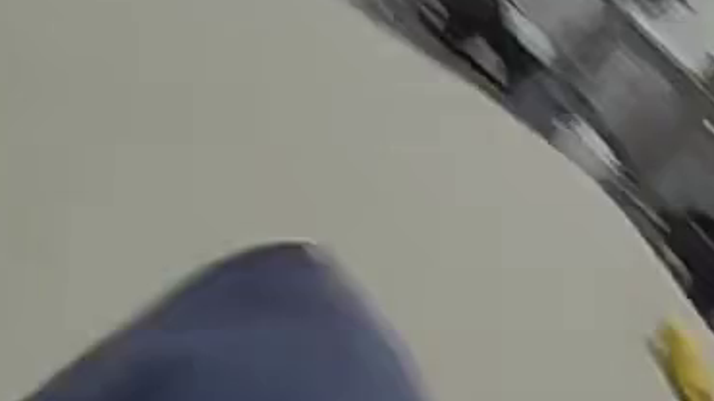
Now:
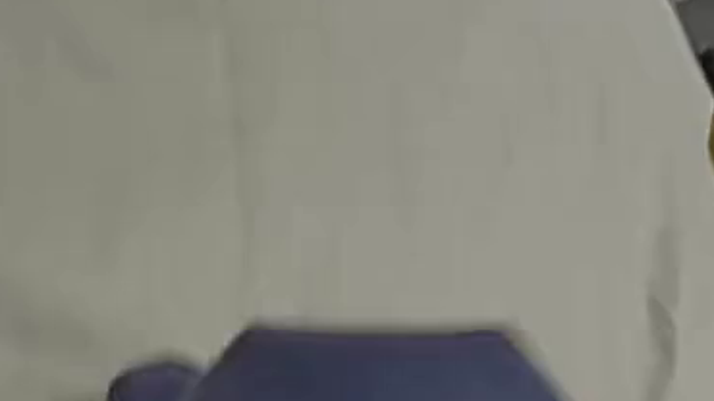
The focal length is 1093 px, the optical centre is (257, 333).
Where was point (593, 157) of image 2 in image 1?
out of view
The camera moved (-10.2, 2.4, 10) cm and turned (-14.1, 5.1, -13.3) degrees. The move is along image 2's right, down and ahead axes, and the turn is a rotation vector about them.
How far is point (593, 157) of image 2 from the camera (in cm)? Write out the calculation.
Same point in image 1: out of view, so can't triangulate
Depth: about 51.2 cm
